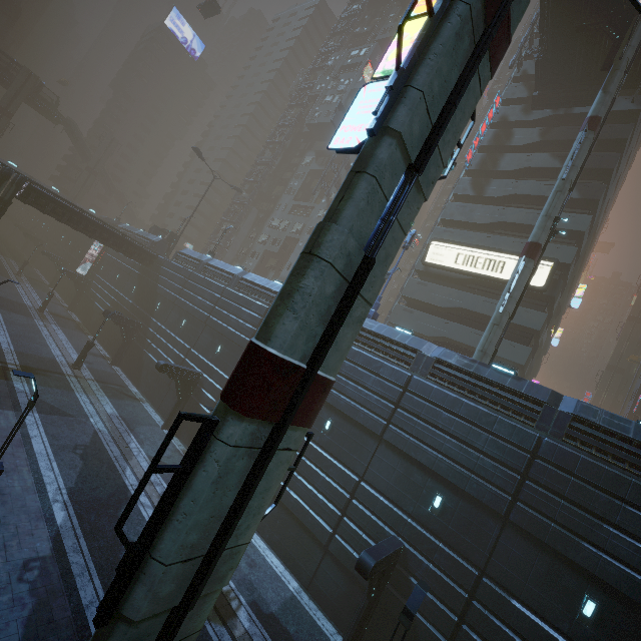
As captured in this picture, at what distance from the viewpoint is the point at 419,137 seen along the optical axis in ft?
20.3

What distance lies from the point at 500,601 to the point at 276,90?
292 ft

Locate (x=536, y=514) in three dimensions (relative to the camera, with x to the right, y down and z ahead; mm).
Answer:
(8376, 7521, 12438)

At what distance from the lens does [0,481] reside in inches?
512

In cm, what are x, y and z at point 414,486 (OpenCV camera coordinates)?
(441, 780, 1509)

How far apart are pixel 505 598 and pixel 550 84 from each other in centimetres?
3784

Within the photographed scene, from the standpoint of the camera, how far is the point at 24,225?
257ft

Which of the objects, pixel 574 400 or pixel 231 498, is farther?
pixel 574 400

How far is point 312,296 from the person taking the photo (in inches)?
213

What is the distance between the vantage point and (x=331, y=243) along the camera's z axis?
549cm

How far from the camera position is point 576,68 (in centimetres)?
2642

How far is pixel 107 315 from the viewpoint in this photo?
27.2 meters

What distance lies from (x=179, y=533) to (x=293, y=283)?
14.2ft

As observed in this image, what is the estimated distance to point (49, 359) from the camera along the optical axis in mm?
26000

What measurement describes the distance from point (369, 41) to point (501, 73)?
109ft

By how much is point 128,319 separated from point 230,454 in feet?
104

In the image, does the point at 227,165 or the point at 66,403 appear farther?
the point at 227,165

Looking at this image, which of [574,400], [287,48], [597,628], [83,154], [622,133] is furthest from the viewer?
[287,48]

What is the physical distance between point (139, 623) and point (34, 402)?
8.72 metres

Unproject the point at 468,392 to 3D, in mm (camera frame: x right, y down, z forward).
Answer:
(7260, 3519, 15750)

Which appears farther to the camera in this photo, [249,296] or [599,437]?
[249,296]

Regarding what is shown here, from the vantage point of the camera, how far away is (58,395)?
70.4ft

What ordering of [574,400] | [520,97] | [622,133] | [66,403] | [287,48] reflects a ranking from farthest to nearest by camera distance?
1. [287,48]
2. [520,97]
3. [622,133]
4. [66,403]
5. [574,400]
